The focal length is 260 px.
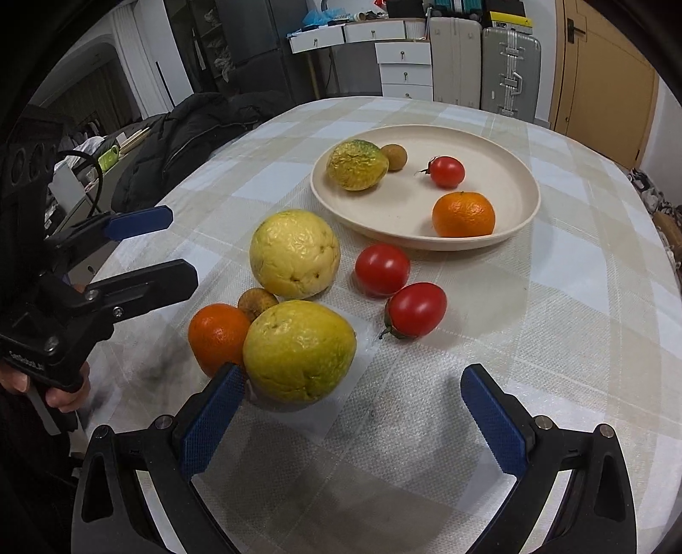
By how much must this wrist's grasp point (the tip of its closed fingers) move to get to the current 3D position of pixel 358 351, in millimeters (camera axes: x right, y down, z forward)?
(2, -4, 20)

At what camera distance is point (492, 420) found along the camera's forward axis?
7.7 cm

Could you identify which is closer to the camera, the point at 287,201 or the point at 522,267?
the point at 522,267

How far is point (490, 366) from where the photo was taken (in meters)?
0.131

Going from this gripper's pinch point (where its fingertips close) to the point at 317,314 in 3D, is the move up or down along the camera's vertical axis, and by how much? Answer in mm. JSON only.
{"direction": "up", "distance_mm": 28}

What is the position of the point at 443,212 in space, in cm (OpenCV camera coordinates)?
(5.9, -5.4, 15.9)

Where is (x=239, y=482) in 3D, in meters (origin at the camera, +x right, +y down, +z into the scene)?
(-0.065, 0.107, 0.110)

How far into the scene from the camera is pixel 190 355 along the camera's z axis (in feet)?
0.529

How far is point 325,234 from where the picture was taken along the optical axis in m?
0.142

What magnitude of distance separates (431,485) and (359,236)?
176 millimetres

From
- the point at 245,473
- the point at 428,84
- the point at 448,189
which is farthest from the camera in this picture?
the point at 428,84

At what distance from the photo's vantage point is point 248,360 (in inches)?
4.29

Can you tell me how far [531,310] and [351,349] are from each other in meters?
0.124

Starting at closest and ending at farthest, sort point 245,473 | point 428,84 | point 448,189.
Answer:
1. point 245,473
2. point 448,189
3. point 428,84

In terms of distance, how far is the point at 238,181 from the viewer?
0.978ft

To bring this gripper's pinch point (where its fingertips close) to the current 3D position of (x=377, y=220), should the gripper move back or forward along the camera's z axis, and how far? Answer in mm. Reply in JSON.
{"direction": "forward", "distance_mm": 77}

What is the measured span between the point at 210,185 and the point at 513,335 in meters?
0.395

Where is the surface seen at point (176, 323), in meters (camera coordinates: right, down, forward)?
(-0.147, 0.024, 0.180)

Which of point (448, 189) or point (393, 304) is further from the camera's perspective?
point (448, 189)

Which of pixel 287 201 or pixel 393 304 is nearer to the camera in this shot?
pixel 393 304

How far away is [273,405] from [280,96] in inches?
45.20

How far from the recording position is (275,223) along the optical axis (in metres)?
0.138

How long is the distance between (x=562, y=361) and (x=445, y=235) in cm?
11.6

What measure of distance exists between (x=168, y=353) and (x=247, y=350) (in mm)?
114

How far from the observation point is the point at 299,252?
0.434 feet

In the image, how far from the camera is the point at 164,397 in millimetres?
144

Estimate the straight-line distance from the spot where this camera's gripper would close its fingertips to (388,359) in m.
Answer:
0.024
